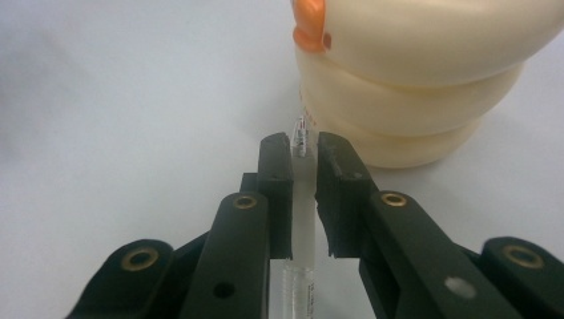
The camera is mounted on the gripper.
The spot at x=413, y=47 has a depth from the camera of 9.0cm.
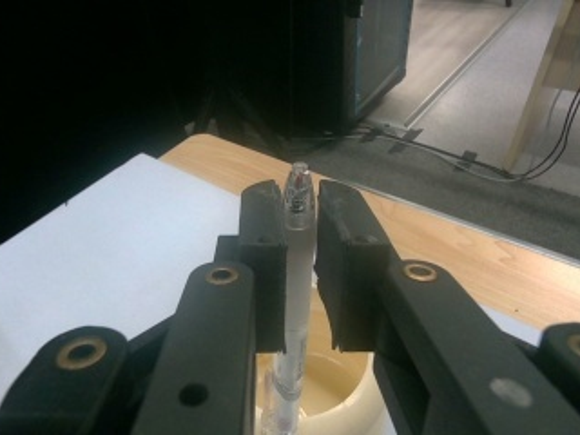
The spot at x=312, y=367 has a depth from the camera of 30.2cm.
